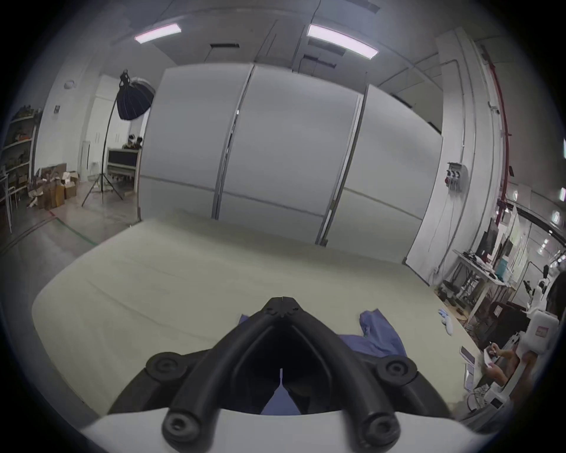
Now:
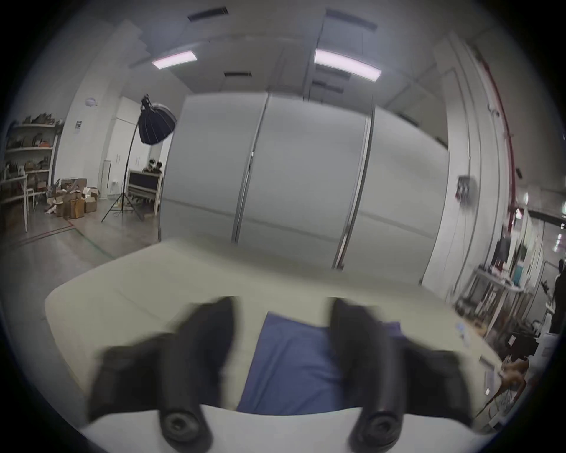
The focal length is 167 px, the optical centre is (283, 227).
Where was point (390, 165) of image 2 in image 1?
[380, 144]
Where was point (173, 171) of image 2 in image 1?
[151, 146]
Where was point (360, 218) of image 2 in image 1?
[346, 193]
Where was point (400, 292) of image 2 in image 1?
[383, 274]
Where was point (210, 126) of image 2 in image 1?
[190, 98]
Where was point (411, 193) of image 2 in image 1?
[400, 174]
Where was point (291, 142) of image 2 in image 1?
[275, 114]
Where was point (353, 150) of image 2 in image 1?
[341, 125]
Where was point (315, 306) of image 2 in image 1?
[297, 290]
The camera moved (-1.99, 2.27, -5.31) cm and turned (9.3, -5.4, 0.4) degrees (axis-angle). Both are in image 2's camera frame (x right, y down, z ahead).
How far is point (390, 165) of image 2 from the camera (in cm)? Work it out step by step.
Match in image 1: (380, 144)
Lens distortion: too large to triangulate
Depth by eye ~ 134.7 cm
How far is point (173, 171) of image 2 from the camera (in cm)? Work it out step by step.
Match in image 1: (151, 146)
Lens distortion: too large to triangulate
Depth by eye ~ 148.6 cm
